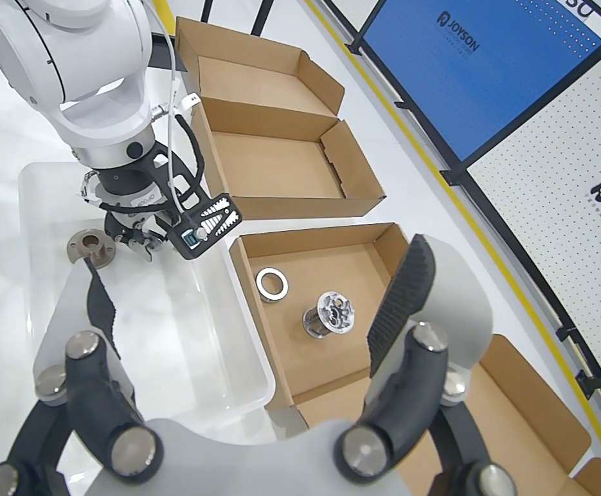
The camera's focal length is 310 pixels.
Q: Work out how far the point at x=405, y=116 is from the camera's viewpoint. Measure in centimeters. Format: JSON
A: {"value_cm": 112.1}
Q: which of the point at x=591, y=287 and the point at x=305, y=293 does the camera see from farther away
Format: JSON
A: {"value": "point at x=591, y=287"}
Q: Give me the range from the camera to the point at x=311, y=237. Measure in centimeters. Format: JSON
A: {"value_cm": 47.1}
Q: Which is farther from the spot the photo was taken from, the point at x=418, y=278 or the point at x=197, y=62? Format: JSON
A: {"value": "point at x=197, y=62"}
Q: At what distance from the camera does the point at x=269, y=270 appear? Measure in centimeters. Format: JSON
A: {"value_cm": 43.9}
Q: So how far is the point at x=405, y=116 from the point at x=418, y=278? Measure in centimeters. Format: JSON
A: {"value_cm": 118.4}
